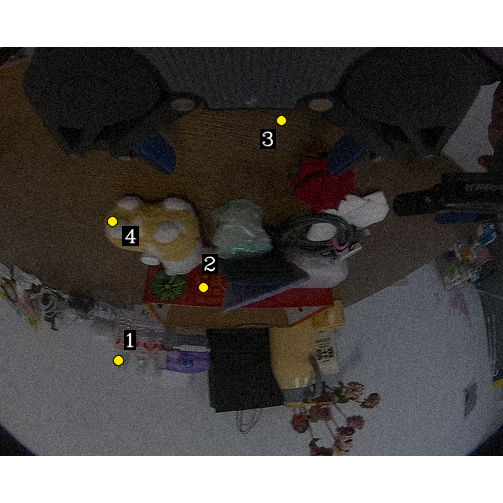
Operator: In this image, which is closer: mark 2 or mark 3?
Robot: Mark 3, it seems.
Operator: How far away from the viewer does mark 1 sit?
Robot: That's 581 millimetres.
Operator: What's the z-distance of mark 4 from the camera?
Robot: Roughly 198 millimetres.
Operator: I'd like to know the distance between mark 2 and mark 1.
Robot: Best guess: 531 millimetres.
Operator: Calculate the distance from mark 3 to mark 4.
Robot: Straight line: 178 millimetres.
